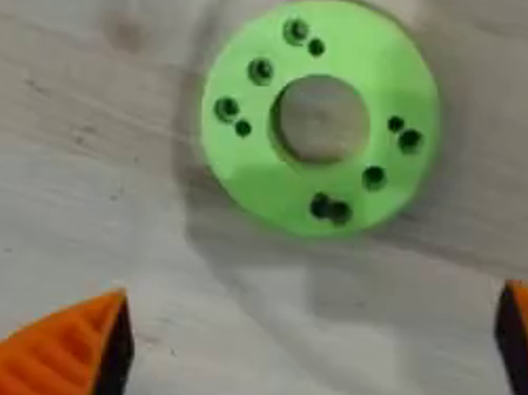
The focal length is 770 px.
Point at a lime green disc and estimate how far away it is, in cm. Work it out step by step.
Position in the image: (320, 36)
Endpoints: (202, 117), (438, 117)
Size in the image = 438 − 202 = 236 px
Actual size ≈ 8.7 cm
Depth = focal length × actual size ÷ size in the image = 770 × 8.7 ÷ 236 = 28.4 cm
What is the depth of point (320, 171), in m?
0.29
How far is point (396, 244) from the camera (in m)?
0.32
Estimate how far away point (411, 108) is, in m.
0.28
